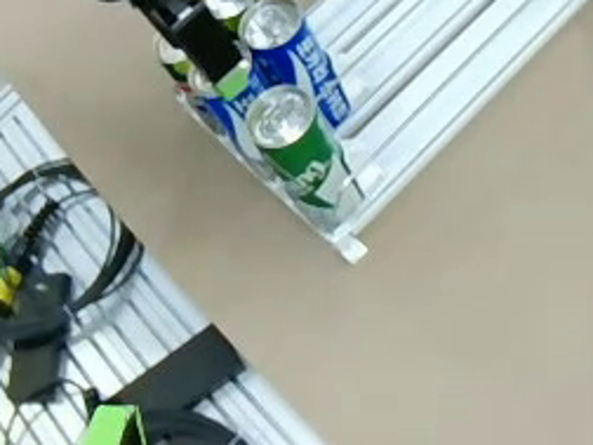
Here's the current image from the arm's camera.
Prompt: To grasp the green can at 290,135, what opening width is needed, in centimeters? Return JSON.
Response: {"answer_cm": 4.7}

